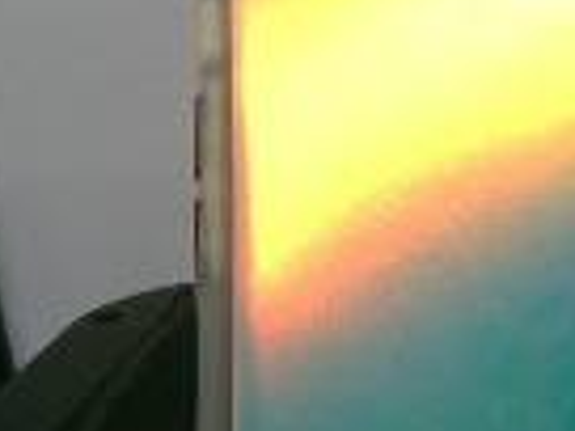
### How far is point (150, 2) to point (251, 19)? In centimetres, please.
The distance is about 19.6 cm.

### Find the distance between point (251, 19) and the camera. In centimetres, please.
Depth: 10.3 cm.

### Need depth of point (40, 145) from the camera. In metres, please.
Looks like 0.248 m.

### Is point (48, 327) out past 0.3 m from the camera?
Nope

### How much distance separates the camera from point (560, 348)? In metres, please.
Close to 0.084 m.

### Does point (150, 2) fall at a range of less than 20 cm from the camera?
Nope

